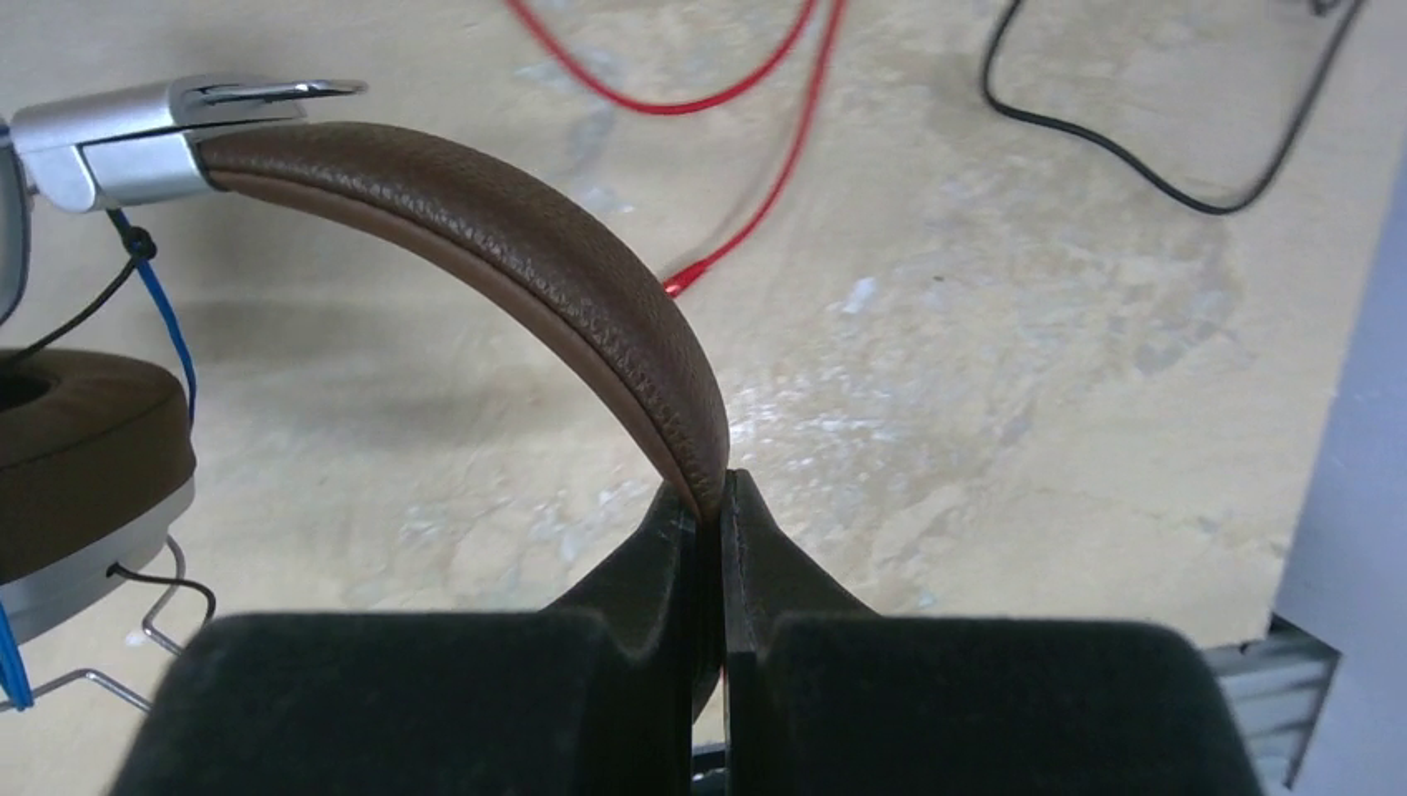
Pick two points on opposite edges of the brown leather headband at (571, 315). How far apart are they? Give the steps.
Actual span ~ 7.8 cm
Edges: (295, 126), (726, 421)
Span in pixels = sqrt((726 - 295)**2 + (421 - 126)**2) = 522 px
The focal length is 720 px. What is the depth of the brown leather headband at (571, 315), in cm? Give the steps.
Distance from the camera = focal length * actual span / span in pixels = 720 * 7.8 / 522 = 10.8 cm
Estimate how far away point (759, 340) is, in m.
0.28
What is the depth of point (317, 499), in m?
0.26
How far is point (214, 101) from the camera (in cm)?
10.2
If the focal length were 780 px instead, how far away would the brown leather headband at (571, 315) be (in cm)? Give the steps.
Distance from the camera = focal length * actual span / span in pixels = 780 * 7.8 / 522 = 11.7 cm
